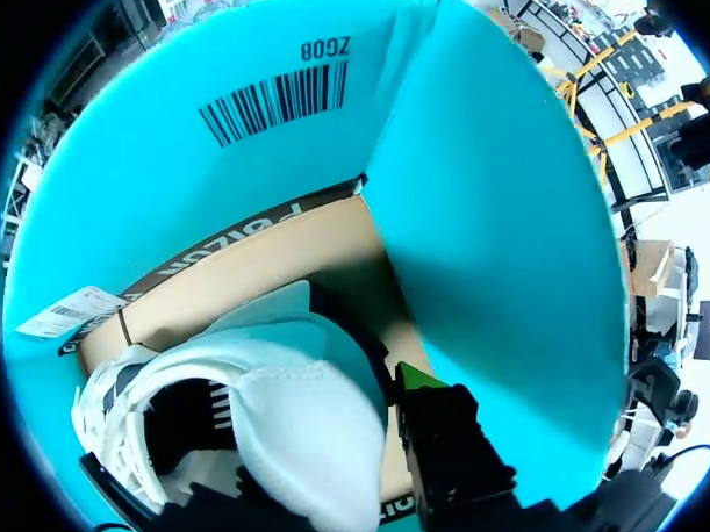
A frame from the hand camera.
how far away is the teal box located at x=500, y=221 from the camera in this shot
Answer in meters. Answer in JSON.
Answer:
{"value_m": 0.055}
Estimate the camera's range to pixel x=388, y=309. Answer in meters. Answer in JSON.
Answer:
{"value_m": 0.171}
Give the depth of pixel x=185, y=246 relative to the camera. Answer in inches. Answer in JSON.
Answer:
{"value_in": 4.7}
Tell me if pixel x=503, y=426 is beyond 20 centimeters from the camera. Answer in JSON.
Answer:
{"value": false}
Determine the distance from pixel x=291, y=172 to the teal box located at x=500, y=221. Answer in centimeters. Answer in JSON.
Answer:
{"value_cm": 8.8}
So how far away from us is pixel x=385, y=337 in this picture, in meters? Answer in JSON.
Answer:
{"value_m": 0.169}
